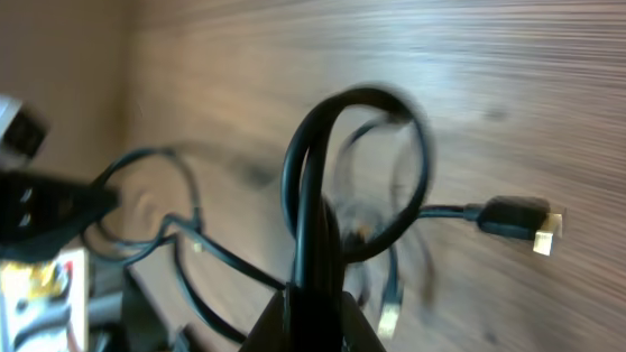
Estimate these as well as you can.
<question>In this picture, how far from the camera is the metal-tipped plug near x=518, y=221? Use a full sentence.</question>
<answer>Seen from the camera, the metal-tipped plug near x=518, y=221 lies at a depth of 21.3 cm.</answer>
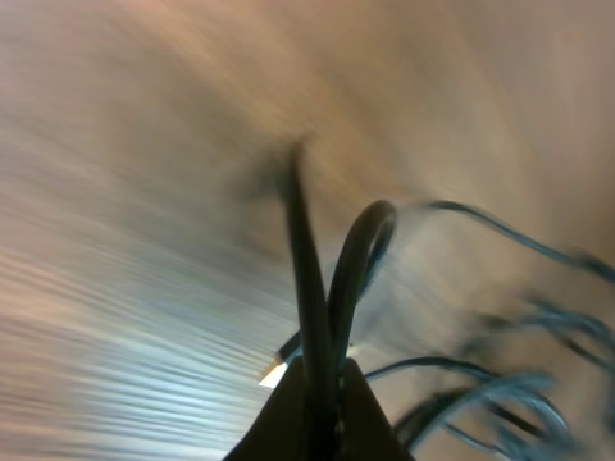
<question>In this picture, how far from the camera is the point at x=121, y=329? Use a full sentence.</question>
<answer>Seen from the camera, the point at x=121, y=329 lies at a depth of 24.2 cm.</answer>
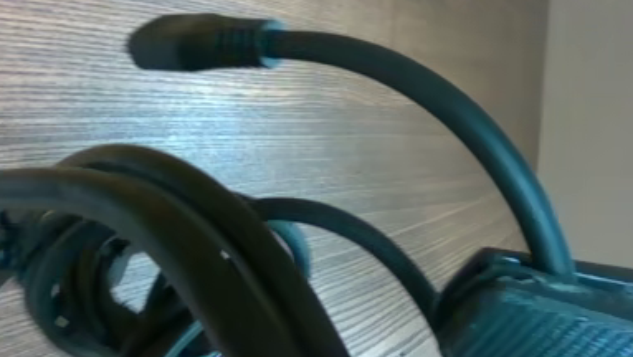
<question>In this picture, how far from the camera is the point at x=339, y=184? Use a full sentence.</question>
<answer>Seen from the camera, the point at x=339, y=184 lies at a depth of 42.9 cm.</answer>
